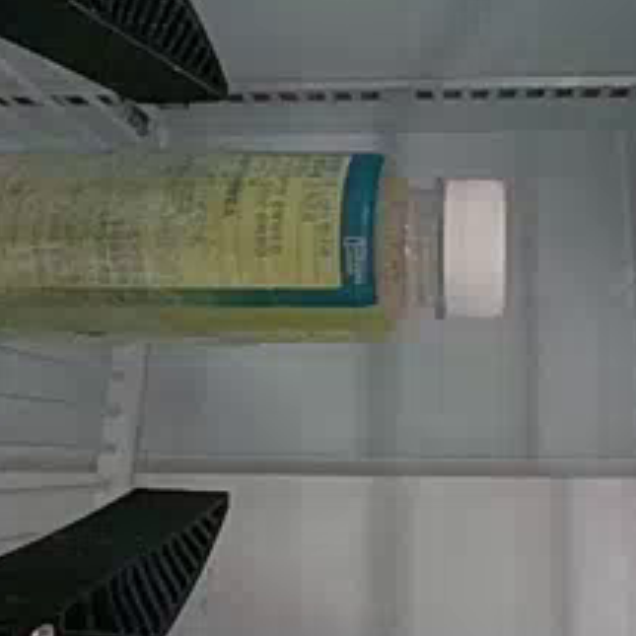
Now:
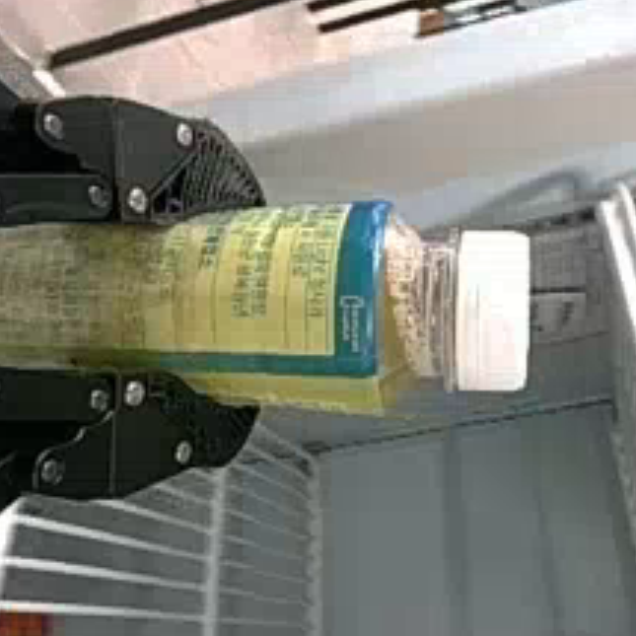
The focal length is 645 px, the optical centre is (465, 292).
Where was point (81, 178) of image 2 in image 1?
moved
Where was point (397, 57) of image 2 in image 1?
out of view
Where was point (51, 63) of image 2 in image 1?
out of view
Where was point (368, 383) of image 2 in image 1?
moved
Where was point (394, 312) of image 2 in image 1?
moved
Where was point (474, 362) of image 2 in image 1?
moved
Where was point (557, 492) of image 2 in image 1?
[561, 233]
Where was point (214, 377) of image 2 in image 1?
moved
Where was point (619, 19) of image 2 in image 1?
out of view
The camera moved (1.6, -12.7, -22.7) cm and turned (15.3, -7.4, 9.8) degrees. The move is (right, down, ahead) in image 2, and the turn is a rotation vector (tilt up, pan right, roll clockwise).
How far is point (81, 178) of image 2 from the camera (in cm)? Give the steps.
Match in image 1: it moved, so can't triangulate
Depth ≈ 12.3 cm
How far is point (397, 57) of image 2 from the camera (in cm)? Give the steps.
Match in image 1: out of view, so can't triangulate
Depth ≈ 26.6 cm
